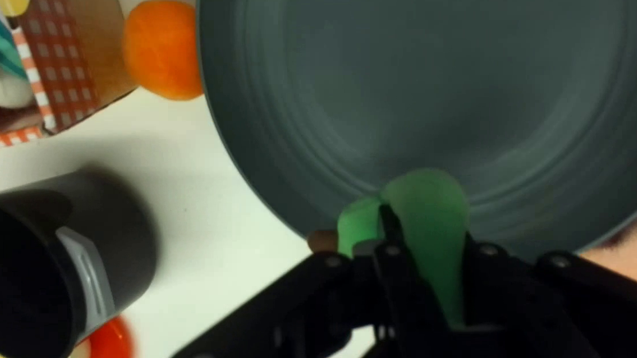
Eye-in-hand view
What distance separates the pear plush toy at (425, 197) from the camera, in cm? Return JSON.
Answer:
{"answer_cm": 15.3}
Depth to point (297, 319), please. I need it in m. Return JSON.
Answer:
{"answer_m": 0.100}
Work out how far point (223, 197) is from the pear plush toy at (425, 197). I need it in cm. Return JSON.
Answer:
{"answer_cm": 18.2}
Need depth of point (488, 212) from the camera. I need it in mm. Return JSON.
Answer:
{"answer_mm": 242}
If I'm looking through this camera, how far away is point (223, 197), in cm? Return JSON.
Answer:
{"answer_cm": 30.0}
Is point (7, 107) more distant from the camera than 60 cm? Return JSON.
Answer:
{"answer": false}
